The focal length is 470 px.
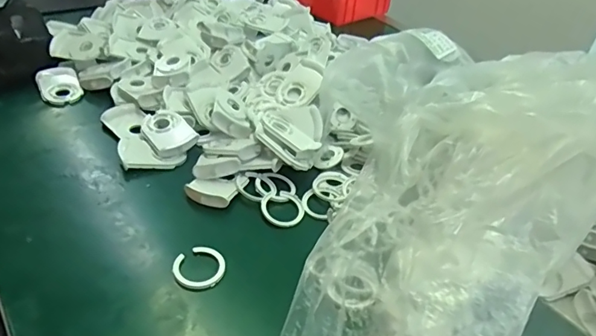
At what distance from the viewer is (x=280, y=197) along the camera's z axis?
57.4 centimetres

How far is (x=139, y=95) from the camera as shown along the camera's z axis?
70.9 cm

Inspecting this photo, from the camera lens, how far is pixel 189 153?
634 mm

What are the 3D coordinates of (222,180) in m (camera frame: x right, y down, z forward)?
(-0.094, 0.015, 0.584)

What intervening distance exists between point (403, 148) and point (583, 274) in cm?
24.4

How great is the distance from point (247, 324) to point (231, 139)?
27.4 cm

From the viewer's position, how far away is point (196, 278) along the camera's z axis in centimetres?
46.9

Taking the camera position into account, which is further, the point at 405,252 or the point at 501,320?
the point at 405,252

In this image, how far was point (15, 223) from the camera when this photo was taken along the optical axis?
1.657 ft

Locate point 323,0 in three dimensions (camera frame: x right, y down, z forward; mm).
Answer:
(60, -399, 1122)

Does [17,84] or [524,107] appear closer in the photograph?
[524,107]

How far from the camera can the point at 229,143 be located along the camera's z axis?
632 millimetres

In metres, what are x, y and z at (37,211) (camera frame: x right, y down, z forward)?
(-0.292, 0.048, 0.526)

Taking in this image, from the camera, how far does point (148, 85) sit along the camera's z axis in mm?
735

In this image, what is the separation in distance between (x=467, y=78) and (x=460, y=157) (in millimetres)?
118

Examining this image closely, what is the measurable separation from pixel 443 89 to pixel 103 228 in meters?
0.41

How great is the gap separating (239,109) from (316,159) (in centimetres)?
13.9

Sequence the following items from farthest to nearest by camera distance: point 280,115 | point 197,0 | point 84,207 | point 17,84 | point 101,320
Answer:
point 197,0, point 17,84, point 280,115, point 84,207, point 101,320

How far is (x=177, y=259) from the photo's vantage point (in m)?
0.49

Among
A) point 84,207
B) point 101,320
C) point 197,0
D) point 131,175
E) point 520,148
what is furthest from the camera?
point 197,0

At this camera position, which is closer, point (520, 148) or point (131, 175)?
point (520, 148)

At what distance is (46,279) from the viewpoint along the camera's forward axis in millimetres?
441

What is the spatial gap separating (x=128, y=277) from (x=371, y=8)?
928mm
